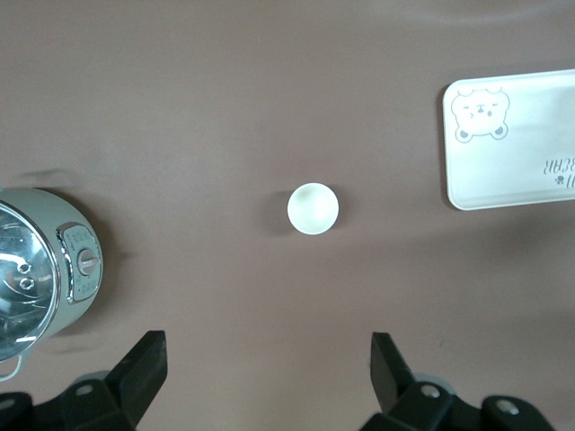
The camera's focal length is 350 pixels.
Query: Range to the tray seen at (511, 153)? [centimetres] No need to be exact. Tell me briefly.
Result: 61 centimetres, roughly.
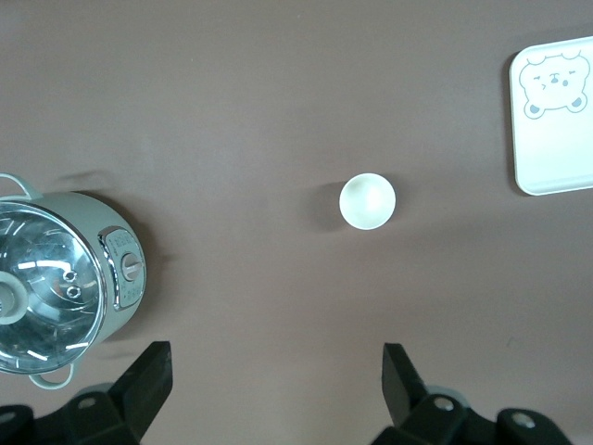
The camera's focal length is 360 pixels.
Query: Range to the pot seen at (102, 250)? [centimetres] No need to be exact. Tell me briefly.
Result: 49 centimetres, roughly.
